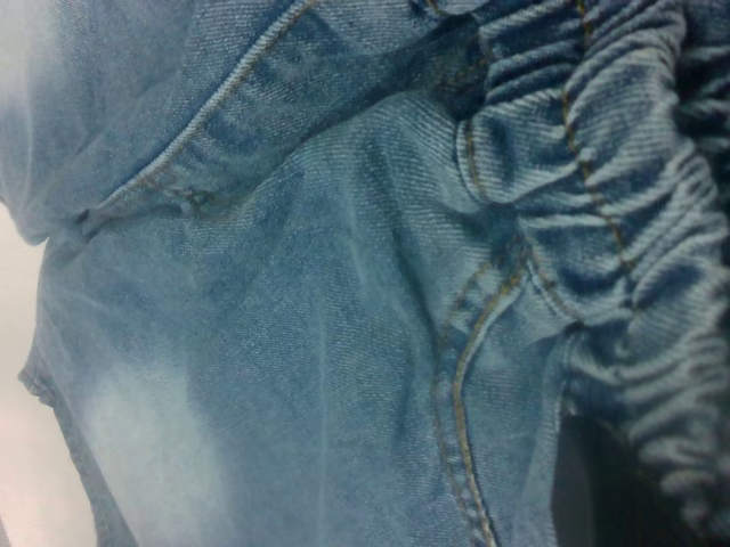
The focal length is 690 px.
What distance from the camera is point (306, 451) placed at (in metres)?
0.234

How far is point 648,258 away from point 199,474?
23.8 cm

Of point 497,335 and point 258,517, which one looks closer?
point 497,335

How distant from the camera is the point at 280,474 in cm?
25.3

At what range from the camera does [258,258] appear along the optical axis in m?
0.214

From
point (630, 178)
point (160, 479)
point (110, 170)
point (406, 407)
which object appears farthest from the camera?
point (160, 479)

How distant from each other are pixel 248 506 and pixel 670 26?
0.775 ft

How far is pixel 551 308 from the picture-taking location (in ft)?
0.428

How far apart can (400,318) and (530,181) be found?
0.184 feet

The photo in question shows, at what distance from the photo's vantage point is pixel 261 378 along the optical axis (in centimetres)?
23.6

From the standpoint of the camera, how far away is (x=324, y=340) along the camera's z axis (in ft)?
0.647

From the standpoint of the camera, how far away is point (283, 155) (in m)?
0.192

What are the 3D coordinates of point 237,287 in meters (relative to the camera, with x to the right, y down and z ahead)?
(-0.039, 0.002, 0.221)

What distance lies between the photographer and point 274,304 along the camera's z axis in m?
0.211

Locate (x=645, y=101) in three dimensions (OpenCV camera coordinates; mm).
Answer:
(44, -27, 107)

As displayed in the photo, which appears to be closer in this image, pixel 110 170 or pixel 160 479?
pixel 110 170

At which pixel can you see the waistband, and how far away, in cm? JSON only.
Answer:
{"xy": [616, 205], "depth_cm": 11.4}

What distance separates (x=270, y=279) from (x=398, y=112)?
0.081 m
